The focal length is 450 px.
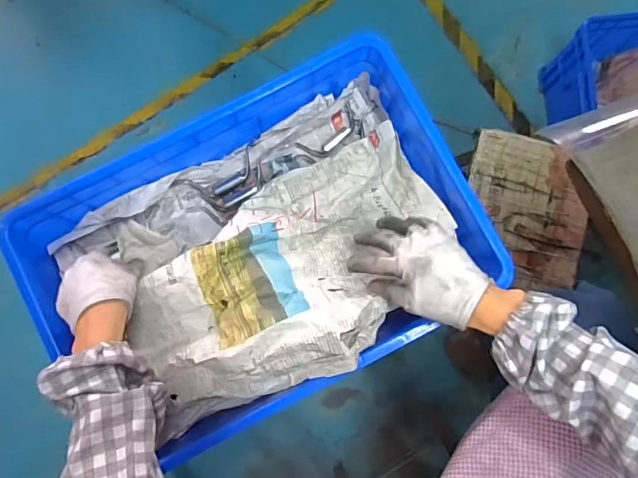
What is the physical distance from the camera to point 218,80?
1.270 meters

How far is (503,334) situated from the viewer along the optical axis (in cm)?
41.9

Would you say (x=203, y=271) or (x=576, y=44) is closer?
(x=203, y=271)

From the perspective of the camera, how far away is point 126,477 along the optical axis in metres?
0.356

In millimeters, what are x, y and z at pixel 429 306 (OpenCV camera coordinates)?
(110, 68, 458)

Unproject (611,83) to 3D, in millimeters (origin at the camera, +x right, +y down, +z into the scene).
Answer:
(759, -403, 1223)

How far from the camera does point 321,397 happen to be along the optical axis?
1193 mm

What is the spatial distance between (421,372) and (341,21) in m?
0.983

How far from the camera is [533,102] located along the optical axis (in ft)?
4.250

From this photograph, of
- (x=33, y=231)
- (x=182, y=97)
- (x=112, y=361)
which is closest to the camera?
(x=112, y=361)

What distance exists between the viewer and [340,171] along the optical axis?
592 millimetres

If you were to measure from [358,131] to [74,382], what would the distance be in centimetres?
47.3

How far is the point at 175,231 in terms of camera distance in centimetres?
61.8

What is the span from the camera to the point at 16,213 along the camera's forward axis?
52.5 centimetres

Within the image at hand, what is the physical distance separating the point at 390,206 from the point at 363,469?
847mm

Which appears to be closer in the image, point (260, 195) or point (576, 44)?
point (260, 195)

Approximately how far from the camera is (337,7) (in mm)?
1296

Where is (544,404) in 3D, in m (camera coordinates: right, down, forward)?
(0.199, 0.146, 0.406)

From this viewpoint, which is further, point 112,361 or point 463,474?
point 463,474

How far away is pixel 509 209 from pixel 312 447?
78.5 cm

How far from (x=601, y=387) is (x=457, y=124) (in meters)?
1.016

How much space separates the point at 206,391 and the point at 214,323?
79 millimetres

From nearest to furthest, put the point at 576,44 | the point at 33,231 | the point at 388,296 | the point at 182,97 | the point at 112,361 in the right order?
the point at 112,361, the point at 388,296, the point at 33,231, the point at 576,44, the point at 182,97
